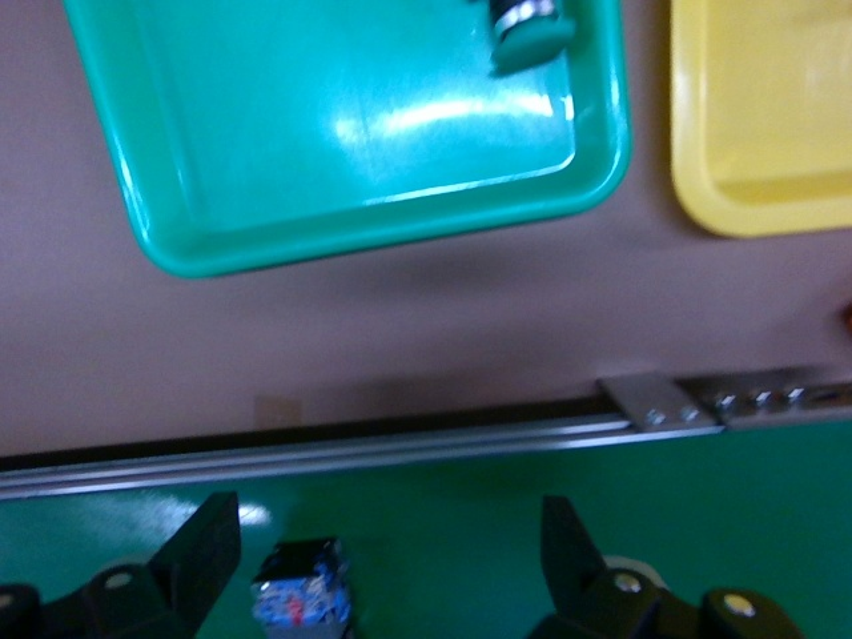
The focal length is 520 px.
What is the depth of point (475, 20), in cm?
25.0
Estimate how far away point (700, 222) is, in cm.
24.0
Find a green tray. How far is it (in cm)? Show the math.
Location: (280, 132)
Edges: (107, 138), (629, 138)
Apparent size = 629 - 107 = 522 px
Physical size ≈ 25.3 cm
Distance = focal length * physical size / apparent size = 520 * 25.3 / 522 = 25.2 cm
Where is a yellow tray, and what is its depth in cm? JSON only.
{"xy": [762, 67], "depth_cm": 24.5}
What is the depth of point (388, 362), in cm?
29.8
